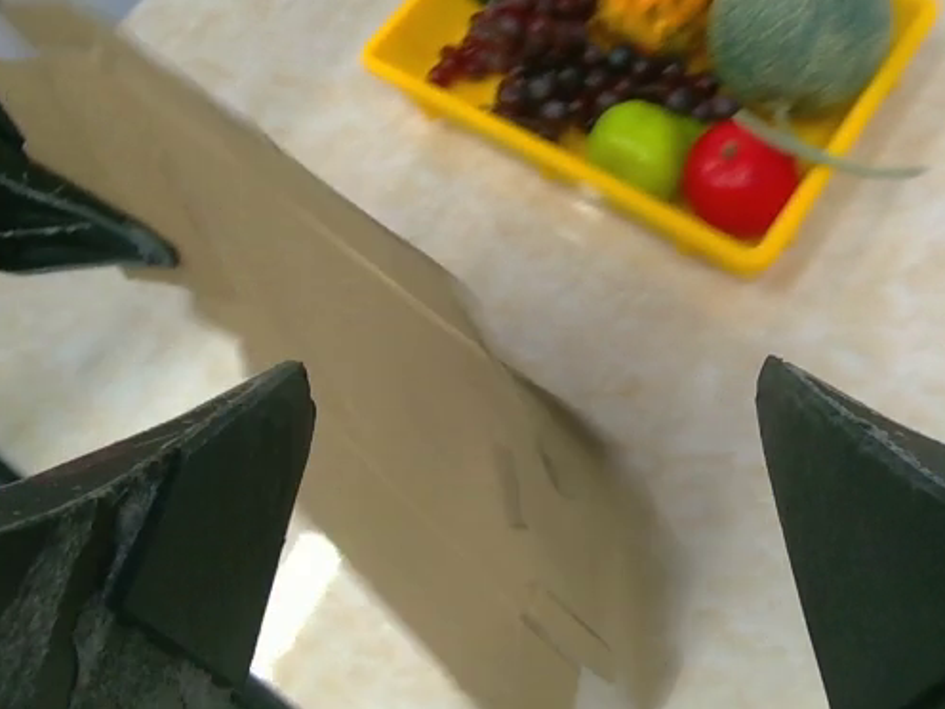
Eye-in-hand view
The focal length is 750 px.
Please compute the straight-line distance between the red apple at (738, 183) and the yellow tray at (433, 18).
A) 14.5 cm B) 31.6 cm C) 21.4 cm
B)
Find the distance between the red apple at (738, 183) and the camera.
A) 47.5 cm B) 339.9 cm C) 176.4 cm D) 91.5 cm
A)
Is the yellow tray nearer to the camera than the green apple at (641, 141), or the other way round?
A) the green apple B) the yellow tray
A)
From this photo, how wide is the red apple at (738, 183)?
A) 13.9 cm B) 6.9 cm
B)
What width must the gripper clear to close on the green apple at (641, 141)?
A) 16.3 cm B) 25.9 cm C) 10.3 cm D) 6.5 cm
D)
